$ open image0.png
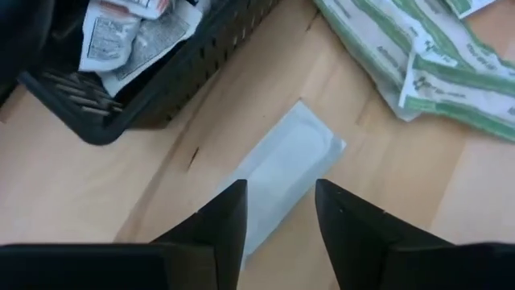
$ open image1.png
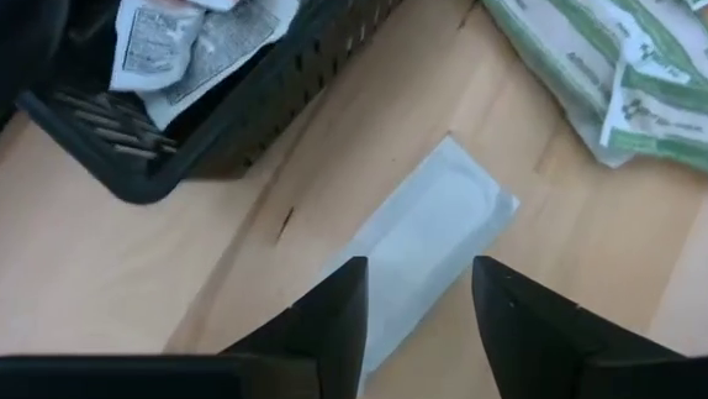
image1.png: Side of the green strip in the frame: right.
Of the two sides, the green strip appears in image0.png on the right.
